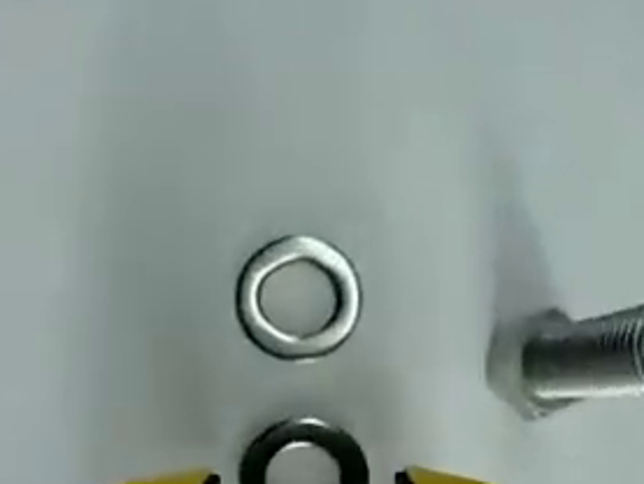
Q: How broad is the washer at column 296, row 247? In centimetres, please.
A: Approximately 3.5 centimetres.
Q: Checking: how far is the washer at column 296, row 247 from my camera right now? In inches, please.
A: 5.7 inches, roughly.
